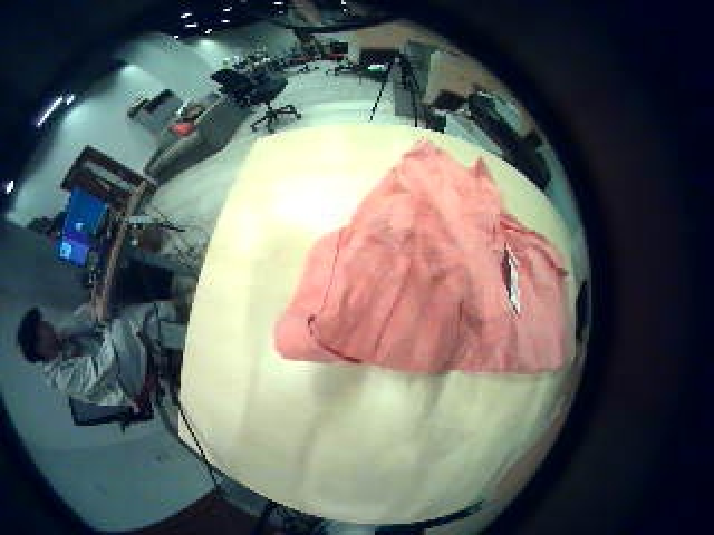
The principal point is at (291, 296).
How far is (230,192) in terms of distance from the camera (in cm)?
31.7

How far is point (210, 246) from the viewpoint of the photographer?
1.000 ft

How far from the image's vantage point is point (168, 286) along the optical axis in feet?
5.129

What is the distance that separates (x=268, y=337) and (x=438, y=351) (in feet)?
0.654

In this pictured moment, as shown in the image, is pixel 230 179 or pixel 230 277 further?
pixel 230 179

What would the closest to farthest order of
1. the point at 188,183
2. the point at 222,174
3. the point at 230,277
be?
the point at 230,277, the point at 222,174, the point at 188,183

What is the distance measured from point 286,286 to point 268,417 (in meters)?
0.190

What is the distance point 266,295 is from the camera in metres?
0.237

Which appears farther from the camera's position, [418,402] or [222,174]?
[222,174]

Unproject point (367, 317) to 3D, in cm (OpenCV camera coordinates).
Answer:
(5.5, 1.6, 11.6)

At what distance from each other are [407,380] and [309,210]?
10.30 inches

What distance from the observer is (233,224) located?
29.1 centimetres

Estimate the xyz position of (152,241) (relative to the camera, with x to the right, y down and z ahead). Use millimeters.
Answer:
(-2024, -797, 1911)

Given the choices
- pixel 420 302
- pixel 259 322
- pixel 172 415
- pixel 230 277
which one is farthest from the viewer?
pixel 172 415

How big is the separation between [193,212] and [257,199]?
204.6 cm

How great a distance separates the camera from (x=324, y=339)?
0.114 meters

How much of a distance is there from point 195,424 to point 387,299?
0.394 m

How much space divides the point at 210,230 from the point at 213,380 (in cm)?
162.6

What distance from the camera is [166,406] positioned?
1363mm

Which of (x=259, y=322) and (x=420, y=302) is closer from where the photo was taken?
(x=420, y=302)

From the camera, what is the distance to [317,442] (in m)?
0.173

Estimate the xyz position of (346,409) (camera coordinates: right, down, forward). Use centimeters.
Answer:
(6.6, 13.5, 17.1)

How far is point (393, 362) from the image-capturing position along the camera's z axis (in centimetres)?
12.7
